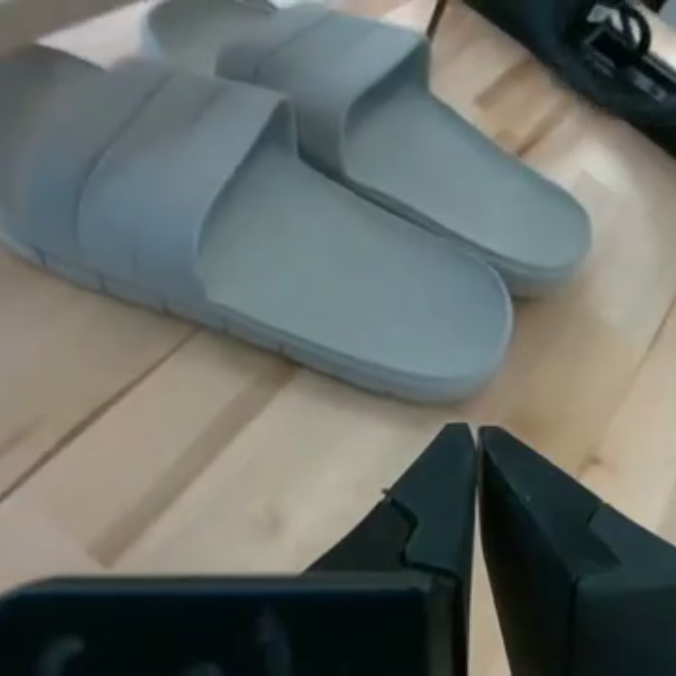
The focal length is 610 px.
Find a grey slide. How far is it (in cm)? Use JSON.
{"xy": [138, 179], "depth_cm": 24.5}
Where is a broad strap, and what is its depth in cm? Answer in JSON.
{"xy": [325, 55], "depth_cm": 29.9}
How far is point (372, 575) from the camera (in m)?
0.036
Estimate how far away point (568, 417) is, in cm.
32.1
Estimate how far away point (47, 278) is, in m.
0.258
